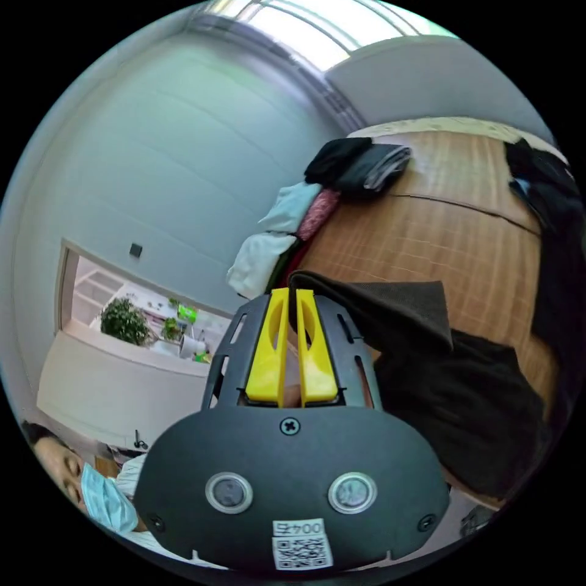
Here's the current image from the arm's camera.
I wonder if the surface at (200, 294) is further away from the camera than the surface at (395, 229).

yes

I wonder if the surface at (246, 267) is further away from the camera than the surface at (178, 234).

no

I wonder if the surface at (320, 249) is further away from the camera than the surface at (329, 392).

yes

